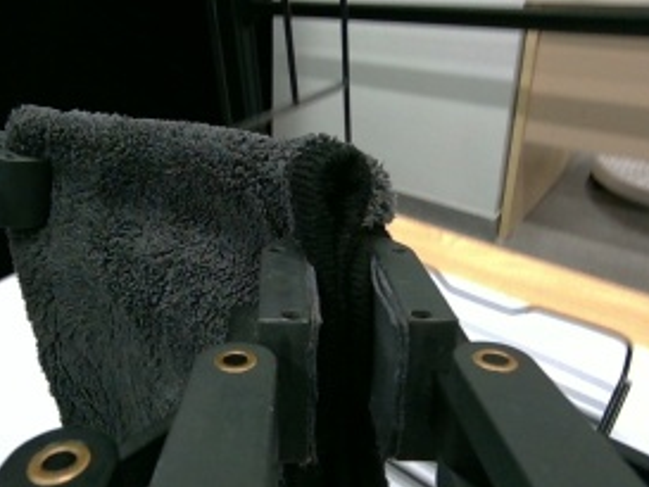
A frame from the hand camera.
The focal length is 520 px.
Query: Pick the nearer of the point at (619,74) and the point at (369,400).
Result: point at (369,400)
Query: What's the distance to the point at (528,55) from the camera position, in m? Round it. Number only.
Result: 1.3
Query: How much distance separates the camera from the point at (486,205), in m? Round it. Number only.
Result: 1.6
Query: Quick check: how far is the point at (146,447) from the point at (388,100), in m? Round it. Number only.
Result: 1.6
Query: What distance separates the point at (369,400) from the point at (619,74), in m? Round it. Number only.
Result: 1.4
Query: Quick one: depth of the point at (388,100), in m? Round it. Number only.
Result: 1.6
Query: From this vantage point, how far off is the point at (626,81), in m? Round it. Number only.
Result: 1.2
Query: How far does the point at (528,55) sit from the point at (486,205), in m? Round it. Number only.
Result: 0.4
